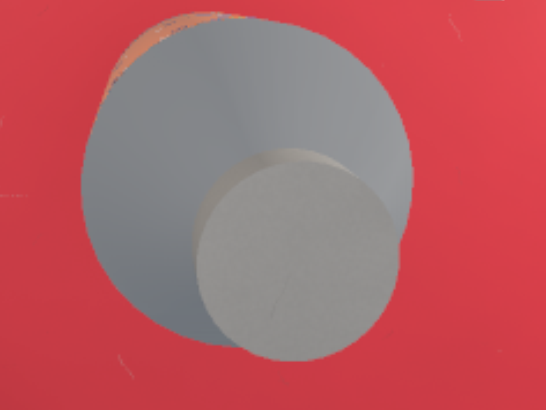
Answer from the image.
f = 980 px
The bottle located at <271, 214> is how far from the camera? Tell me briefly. The depth of the bottle located at <271, 214> is 14.2 cm.
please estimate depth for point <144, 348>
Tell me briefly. Seen from the camera, point <144, 348> lies at a depth of 35.0 cm.
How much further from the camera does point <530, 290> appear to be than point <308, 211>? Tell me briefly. Taking point <308, 211> as the reference, point <530, 290> is farther away by 22.4 cm.
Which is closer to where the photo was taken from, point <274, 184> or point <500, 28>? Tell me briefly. Point <274, 184> and point <500, 28> differ in depth, and the closer of them is point <274, 184>.
